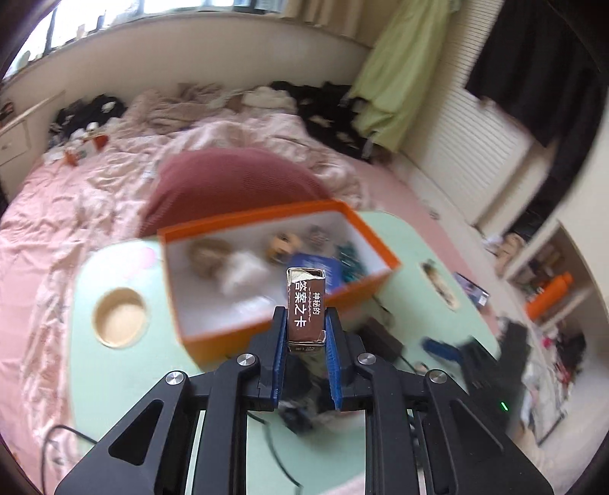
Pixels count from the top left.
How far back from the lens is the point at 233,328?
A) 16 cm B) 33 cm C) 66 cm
A) 16 cm

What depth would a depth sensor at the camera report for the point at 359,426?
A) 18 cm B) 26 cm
A) 18 cm

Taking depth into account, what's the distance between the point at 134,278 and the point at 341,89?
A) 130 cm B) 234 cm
A) 130 cm

